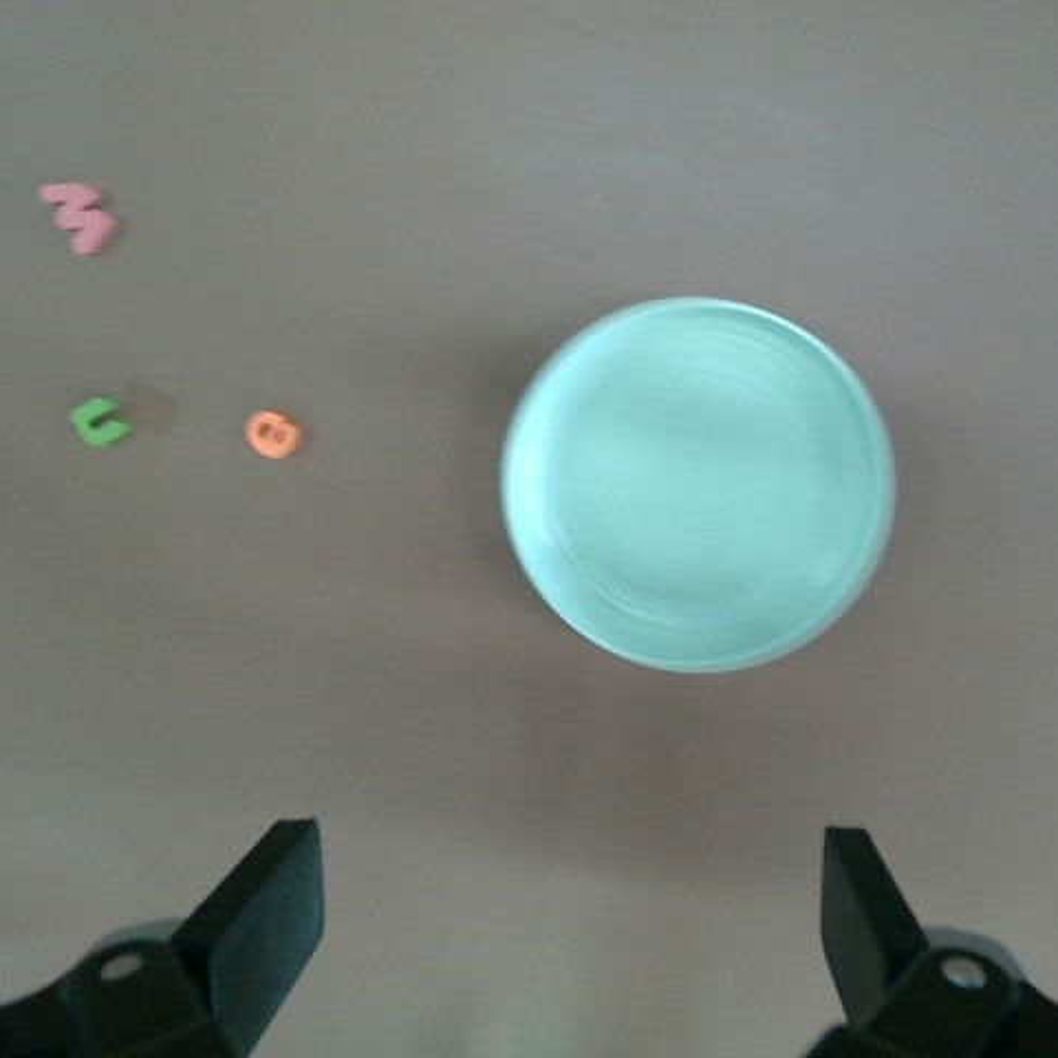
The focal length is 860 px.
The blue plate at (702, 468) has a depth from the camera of 18.1 in.
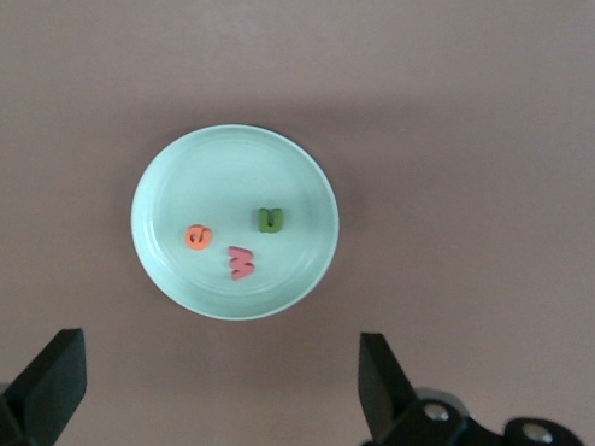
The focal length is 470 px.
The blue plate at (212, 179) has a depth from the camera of 18.1 in.
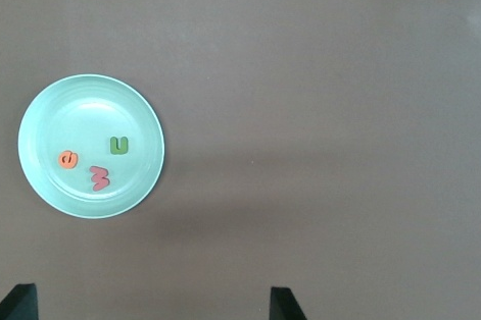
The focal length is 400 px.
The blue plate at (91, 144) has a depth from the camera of 21.9 in.
